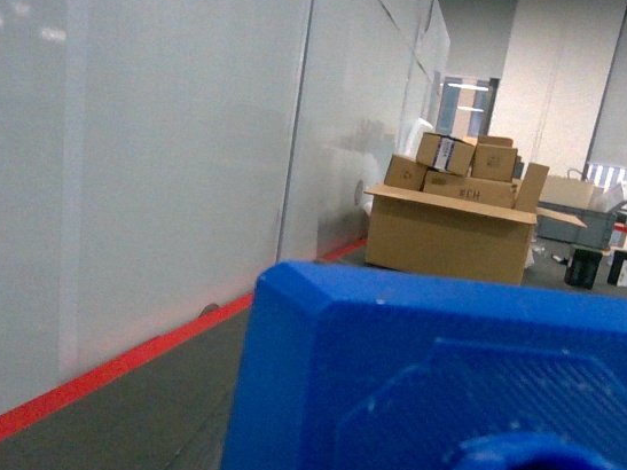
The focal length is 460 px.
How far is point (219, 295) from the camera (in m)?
0.98
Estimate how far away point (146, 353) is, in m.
0.73
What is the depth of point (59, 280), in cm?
59.0
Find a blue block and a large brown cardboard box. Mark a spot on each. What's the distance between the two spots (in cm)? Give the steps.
Blue block: at (334, 329), depth ~ 6.8 cm
Large brown cardboard box: at (487, 192), depth ~ 137.7 cm
Offset across the image ~ 48.3 cm
Depth offset = 137.7 - 6.8 = 130.9 cm
Total distance = sqrt(offset across the image**2 + depth offset**2) = sqrt(48.3**2 + 130.9**2) = 139.5 cm
